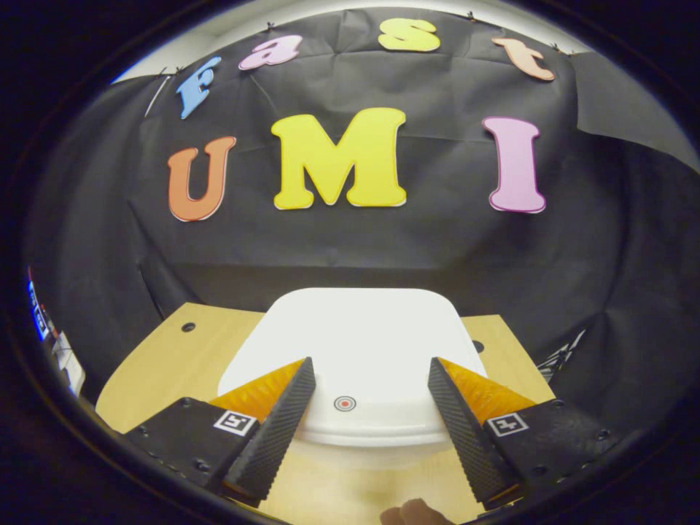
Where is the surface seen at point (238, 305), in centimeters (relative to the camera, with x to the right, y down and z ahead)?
(-39.8, 16.9, 74.5)

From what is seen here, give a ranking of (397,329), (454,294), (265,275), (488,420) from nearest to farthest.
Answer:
1. (488,420)
2. (397,329)
3. (454,294)
4. (265,275)

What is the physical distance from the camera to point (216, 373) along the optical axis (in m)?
0.449

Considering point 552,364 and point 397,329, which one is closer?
point 397,329

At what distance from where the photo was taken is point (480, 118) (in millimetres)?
412

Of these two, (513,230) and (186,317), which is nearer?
(513,230)

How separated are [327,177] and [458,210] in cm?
34.2

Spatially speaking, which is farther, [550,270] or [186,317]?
[186,317]

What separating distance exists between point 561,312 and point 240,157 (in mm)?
1169

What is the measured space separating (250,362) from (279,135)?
62.0 centimetres

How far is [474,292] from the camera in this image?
23.05 inches

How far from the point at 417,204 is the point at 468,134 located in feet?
0.844

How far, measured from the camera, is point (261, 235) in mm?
639

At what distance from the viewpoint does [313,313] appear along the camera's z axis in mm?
248

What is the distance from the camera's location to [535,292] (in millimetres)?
530

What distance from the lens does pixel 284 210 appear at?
611 mm

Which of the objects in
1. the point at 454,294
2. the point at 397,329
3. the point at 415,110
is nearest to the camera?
the point at 397,329

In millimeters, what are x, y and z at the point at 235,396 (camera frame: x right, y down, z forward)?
(-63, 78, 92)

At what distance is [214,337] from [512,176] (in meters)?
0.978

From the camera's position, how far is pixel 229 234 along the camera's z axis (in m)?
0.647

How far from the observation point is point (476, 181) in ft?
1.553

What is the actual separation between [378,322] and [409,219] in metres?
0.397

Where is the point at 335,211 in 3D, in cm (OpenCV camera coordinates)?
(-4.0, -15.0, 59.3)
